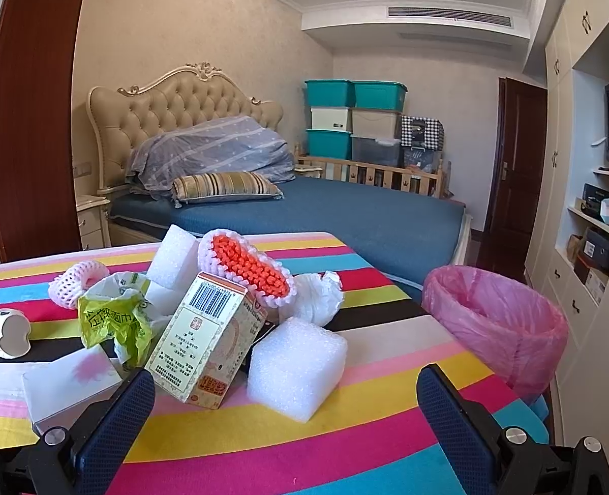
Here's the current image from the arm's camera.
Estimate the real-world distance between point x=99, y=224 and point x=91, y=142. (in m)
0.63 m
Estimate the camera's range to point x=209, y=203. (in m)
1.53 m
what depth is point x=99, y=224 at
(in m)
1.57 m
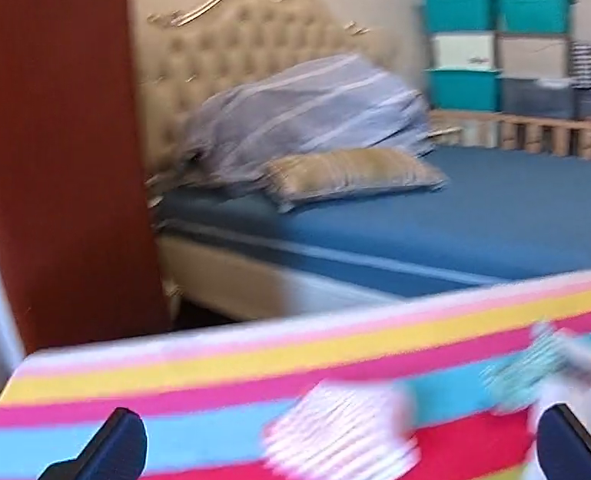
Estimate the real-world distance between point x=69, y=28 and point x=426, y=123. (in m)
2.13 m
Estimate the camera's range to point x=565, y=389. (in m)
0.27 m
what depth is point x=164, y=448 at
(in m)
0.34 m
